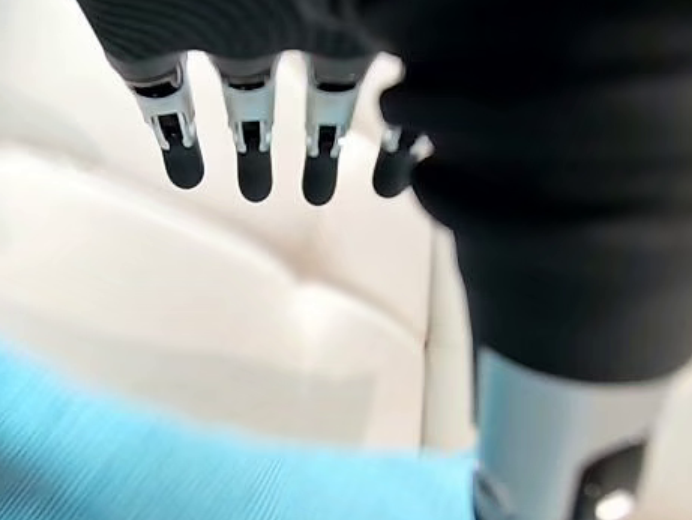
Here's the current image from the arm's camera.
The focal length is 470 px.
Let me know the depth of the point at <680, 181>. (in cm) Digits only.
5.5

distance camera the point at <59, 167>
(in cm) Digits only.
26.8

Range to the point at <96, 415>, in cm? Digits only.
22.1

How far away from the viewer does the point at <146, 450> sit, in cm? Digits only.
21.5

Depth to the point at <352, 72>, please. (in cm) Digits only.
12.8

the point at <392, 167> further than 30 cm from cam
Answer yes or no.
No

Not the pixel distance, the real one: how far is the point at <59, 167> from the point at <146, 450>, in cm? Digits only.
16.8

